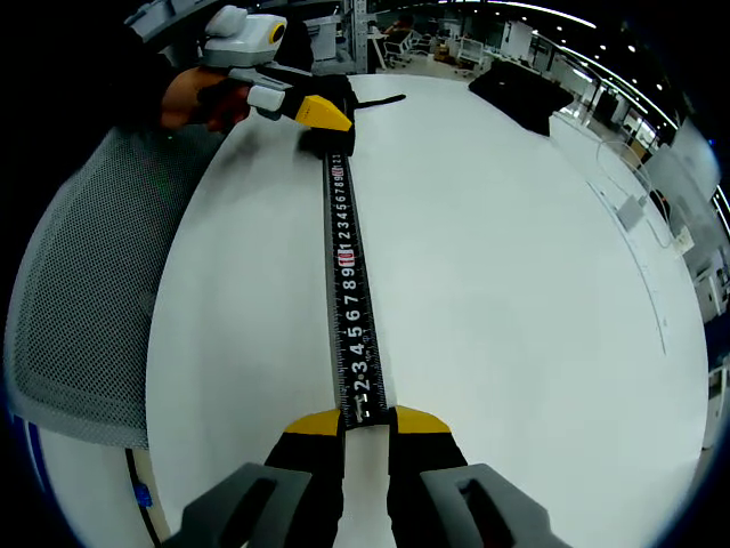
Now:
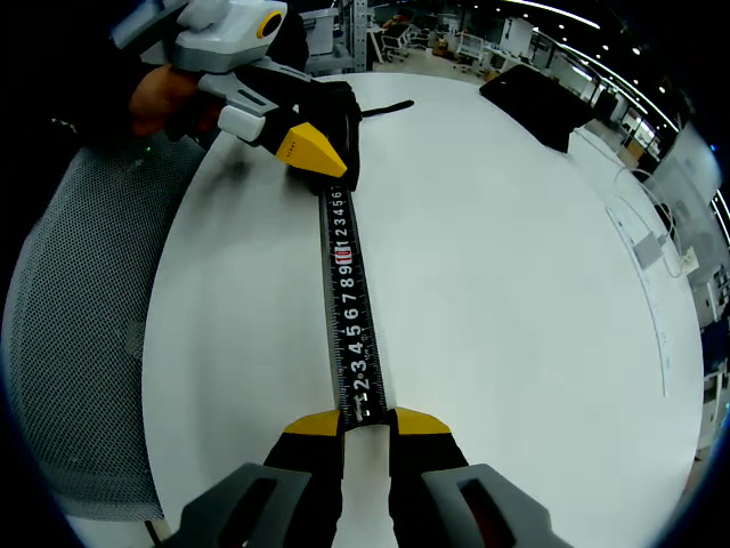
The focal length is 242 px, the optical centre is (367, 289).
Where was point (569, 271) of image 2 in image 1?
[545, 221]
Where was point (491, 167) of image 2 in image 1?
[471, 143]
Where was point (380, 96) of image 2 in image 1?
[377, 92]
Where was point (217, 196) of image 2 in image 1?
[238, 168]
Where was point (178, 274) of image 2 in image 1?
[201, 224]
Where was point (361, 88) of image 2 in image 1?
[360, 86]
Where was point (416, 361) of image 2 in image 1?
[404, 275]
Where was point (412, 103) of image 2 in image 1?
[404, 96]
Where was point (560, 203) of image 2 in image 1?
[537, 172]
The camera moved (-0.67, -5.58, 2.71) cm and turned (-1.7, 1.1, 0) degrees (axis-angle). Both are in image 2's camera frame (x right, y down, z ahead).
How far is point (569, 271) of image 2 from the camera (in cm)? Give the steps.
In image 1: (545, 221)
Lens distortion: too large to triangulate
Depth ≈ 15.7 cm
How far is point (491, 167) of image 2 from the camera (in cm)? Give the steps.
In image 1: (471, 143)
Lens distortion: too large to triangulate
Depth ≈ 20.3 cm
